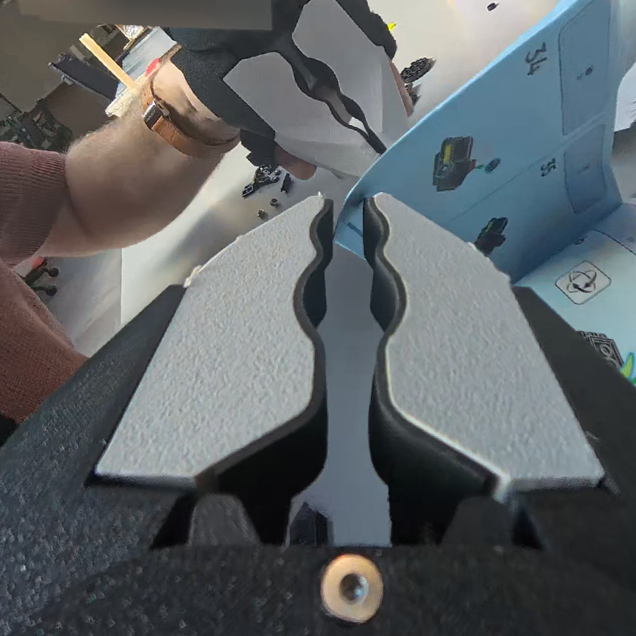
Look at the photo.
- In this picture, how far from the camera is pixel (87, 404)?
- 3.0 inches
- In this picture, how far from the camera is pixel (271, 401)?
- 3.0 inches
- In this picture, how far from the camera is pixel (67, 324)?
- 128.3 inches
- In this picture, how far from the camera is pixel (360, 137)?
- 7.7 inches
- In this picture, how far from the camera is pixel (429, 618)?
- 2.0 inches
